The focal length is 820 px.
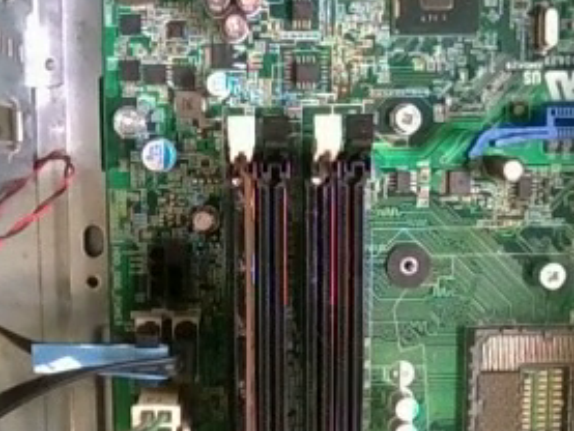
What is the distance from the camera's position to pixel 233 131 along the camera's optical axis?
0.200 meters

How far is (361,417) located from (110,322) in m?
0.072

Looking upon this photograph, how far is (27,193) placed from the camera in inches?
8.80

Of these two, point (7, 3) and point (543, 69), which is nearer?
point (7, 3)

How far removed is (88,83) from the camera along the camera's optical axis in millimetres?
221

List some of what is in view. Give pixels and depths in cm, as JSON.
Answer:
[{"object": "motherboard", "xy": [467, 262], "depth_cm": 22.8}]

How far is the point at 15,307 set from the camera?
0.225 meters

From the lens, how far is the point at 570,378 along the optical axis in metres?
0.232

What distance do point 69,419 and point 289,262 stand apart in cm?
7.9

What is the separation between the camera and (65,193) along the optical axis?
22.4 cm

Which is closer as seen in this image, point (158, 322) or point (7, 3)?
point (7, 3)

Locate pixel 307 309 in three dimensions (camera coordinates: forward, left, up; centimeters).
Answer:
(21.7, -0.5, -2.5)

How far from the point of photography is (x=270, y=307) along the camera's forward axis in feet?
0.706

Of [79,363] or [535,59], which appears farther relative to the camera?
[535,59]

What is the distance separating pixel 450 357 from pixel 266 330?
53 mm

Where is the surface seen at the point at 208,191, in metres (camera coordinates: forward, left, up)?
(0.217, 0.021, 0.006)

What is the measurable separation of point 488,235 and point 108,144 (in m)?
0.105

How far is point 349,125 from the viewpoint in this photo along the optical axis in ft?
0.668
